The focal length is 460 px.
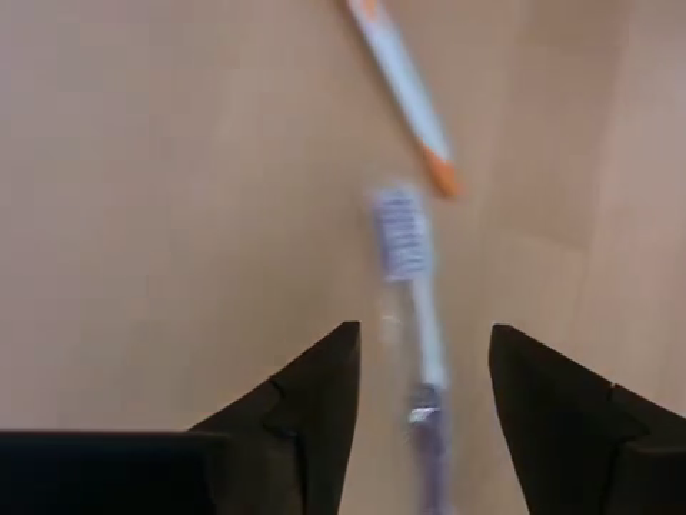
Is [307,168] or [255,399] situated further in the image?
[307,168]

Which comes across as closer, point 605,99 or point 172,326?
point 172,326

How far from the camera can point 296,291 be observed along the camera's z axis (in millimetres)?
147

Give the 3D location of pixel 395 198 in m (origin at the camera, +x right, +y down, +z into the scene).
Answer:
(0.018, -0.020, 0.155)

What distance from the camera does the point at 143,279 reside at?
137 millimetres

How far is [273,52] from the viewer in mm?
149

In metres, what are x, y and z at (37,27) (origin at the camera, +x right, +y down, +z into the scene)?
(-0.084, -0.063, 0.135)

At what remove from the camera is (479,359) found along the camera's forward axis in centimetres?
16.0

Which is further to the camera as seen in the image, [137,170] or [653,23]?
[653,23]

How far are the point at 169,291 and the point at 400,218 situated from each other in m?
0.08

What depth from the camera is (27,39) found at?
0.13 meters

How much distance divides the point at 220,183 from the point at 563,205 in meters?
0.12

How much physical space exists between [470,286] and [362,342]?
0.04 metres

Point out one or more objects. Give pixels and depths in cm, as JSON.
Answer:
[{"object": "purple toothbrush", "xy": [406, 241], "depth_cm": 15.6}]

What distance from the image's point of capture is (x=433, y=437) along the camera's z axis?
0.506ft

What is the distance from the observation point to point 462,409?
157mm

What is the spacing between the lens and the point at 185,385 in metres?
0.14
